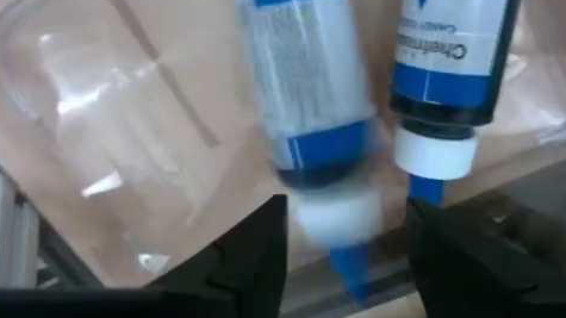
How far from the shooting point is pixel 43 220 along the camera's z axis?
0.200m

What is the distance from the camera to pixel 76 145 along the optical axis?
7.12 inches

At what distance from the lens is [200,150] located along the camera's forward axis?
0.172m

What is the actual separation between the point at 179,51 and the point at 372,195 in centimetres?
10.0

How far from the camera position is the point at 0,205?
186 mm

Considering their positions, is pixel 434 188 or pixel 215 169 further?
pixel 215 169

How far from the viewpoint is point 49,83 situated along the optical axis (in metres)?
0.170

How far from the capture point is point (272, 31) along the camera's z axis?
112 mm

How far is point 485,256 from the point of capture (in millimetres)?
67

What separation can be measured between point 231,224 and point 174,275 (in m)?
0.121

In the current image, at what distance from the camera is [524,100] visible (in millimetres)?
141

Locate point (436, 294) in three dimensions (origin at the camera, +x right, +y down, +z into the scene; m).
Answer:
(0.033, 0.030, 0.083)

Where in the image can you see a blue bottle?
(299,85)

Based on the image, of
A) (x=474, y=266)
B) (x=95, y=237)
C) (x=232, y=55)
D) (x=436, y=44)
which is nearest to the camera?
(x=474, y=266)

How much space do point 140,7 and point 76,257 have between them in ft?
0.441

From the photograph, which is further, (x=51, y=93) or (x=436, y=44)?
(x=51, y=93)

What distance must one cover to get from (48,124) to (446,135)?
6.57 inches

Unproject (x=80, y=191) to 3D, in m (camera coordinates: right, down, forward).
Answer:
(-0.096, 0.015, 0.191)
